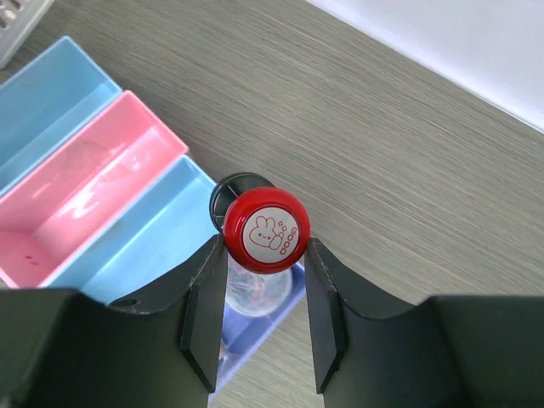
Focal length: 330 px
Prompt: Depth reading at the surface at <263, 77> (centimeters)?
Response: approx. 36.6 cm

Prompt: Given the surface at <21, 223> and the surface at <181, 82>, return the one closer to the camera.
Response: the surface at <21, 223>

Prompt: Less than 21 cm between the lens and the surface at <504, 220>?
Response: no

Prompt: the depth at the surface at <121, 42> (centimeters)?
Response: approx. 36.0 cm

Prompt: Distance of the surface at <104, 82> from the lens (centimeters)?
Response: approx. 34.8 cm

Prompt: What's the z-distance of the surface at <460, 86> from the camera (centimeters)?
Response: approx. 38.2 cm

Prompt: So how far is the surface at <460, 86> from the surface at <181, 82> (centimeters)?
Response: approx. 31.7 cm

